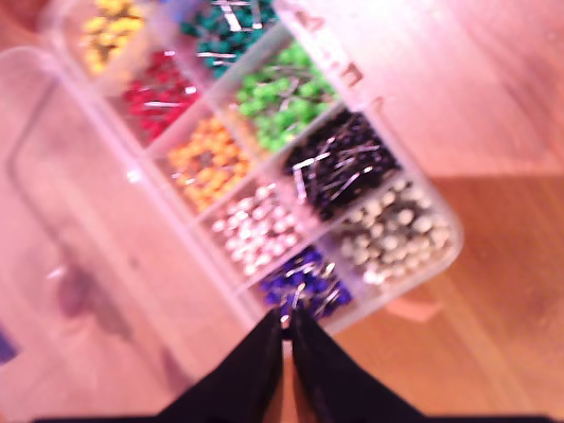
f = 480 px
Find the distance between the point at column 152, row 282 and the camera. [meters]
~0.170 meters
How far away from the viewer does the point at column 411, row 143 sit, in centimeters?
~13.4 centimeters
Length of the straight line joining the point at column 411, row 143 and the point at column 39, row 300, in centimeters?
~15.2 centimeters
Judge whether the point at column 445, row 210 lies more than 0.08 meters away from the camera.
yes
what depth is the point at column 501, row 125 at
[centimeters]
~12.7 centimeters
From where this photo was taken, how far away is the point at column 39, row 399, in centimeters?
~20.0 centimeters
